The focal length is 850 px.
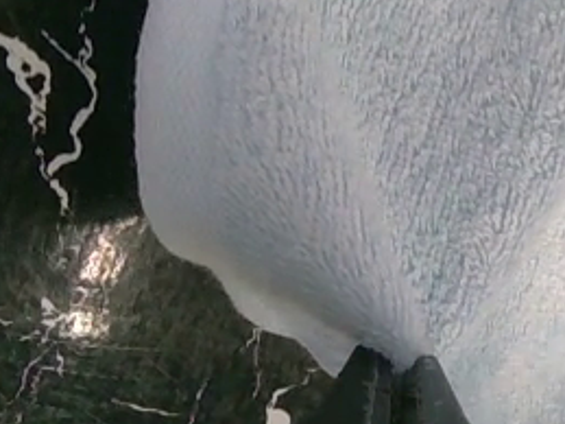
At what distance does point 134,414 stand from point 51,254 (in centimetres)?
4.3

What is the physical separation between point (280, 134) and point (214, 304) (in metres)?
0.041

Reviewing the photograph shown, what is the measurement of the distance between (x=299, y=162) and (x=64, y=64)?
4.8cm

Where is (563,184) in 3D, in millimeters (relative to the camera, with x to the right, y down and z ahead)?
(69, -7, 203)

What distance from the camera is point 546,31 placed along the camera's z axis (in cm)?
18.6

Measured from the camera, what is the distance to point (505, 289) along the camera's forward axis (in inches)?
8.35

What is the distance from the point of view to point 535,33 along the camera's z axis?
0.185 m

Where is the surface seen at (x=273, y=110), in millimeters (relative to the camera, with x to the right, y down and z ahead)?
(-1, -20, 174)

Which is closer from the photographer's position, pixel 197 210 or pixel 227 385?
pixel 197 210

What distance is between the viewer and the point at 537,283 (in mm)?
215

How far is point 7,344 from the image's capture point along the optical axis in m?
0.179

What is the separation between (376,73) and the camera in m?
0.180

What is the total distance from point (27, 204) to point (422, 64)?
0.276 ft

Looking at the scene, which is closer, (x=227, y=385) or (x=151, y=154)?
(x=151, y=154)

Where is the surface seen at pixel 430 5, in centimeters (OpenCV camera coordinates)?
(3.1, -4.3, 17.7)

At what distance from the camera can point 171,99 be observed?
0.552 feet

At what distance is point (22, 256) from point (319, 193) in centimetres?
5.9

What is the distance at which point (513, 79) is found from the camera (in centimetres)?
18.9

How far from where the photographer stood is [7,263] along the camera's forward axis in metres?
0.172

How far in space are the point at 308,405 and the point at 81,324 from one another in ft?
0.281
